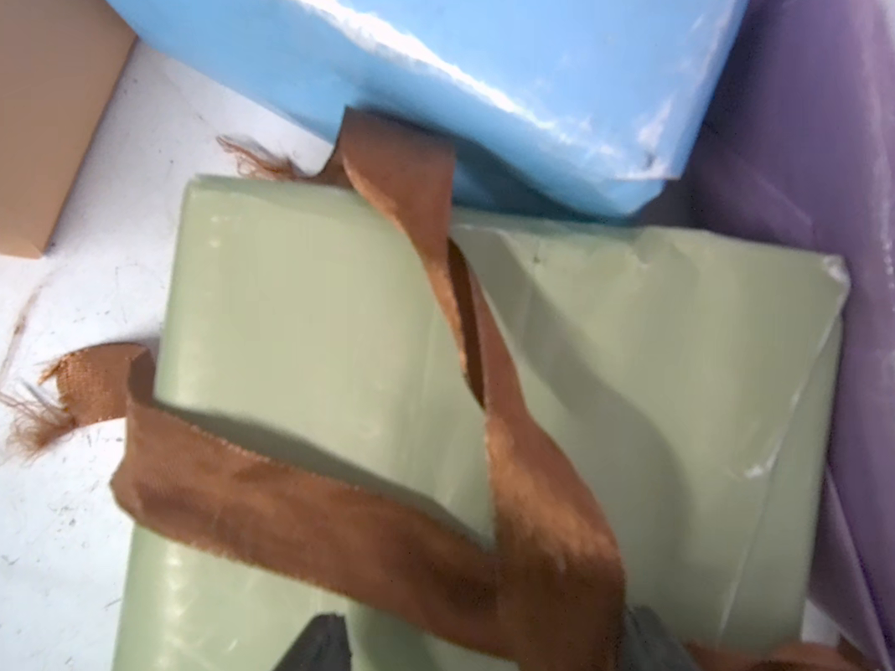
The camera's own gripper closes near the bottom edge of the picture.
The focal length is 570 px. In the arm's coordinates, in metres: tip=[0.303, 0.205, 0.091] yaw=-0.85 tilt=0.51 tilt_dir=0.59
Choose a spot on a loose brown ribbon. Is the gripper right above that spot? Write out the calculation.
Loose brown ribbon: pixel (292, 501)
Where the gripper would land: (478, 632)
Gap right in the image ≈ -0.033 m
Gap up in the image ≈ 0.021 m
Image right, in the arm's axes = (cos(yaw), sin(yaw)) = (cos(-0.85), sin(-0.85)) = (0.660, -0.751)
Image up, in the arm's axes = (-sin(yaw), cos(yaw)) = (0.751, 0.660)
Move = gap right × image right + gap up × image up = -0.033 × (0.660, -0.751) + 0.021 × (0.751, 0.660) = (-0.006, 0.039) m
Target = tip + move = (0.303, 0.205) + (-0.006, 0.039) = (0.297, 0.244) m
Length of the move = √((-0.006)² + 0.039²) = 0.039 m
Lined up (within 0.02 m)? 0.039 ≥ 0.02, so no
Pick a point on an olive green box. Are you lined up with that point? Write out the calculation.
Olive green box: pixel (292, 319)
Where the gripper would land: (478, 632)
Gap right in the image ≈ -0.035 m
Gap up in the image ≈ 0.052 m
Image right, in the arm's axes = (cos(yaw), sin(yaw)) = (cos(-0.85), sin(-0.85)) = (0.660, -0.751)
Image up, in the arm's axes = (-sin(yaw), cos(yaw)) = (0.751, 0.660)
Move = gap right × image right + gap up × image up = -0.035 × (0.660, -0.751) + 0.052 × (0.751, 0.660) = (0.016, 0.061) m
Target = tip + move = (0.303, 0.205) + (0.016, 0.061) = (0.319, 0.266) m
Length of the move = √(0.016² + 0.061²) = 0.063 m
Lined up (within 0.02 m)? 0.063 ≥ 0.02, so no
